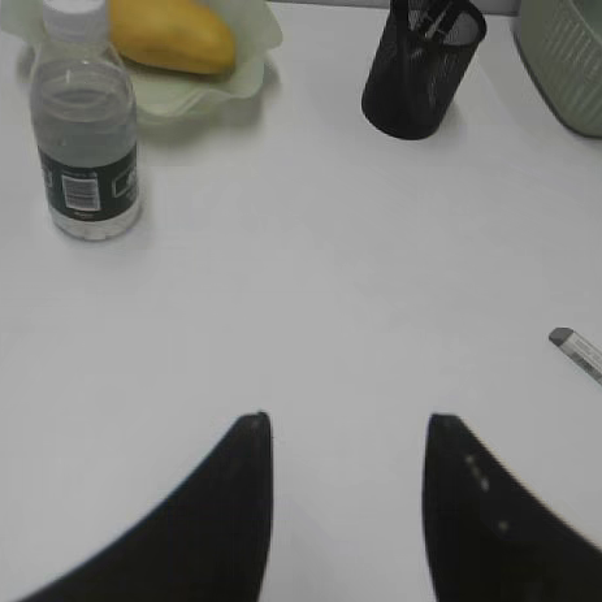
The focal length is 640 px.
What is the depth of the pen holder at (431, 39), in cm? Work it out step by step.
Actual size ≈ 7.2 cm
Edge pixels: (377, 52), (460, 77)
Size in pixels = √((460 − 377)² + (77 − 52)²) = 87 px
Depth = focal length × actual size / size in pixels = 640 × 7.2 / 87 = 53.0 cm
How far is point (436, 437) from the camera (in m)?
0.108
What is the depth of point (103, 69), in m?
0.355
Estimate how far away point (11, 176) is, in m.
0.460
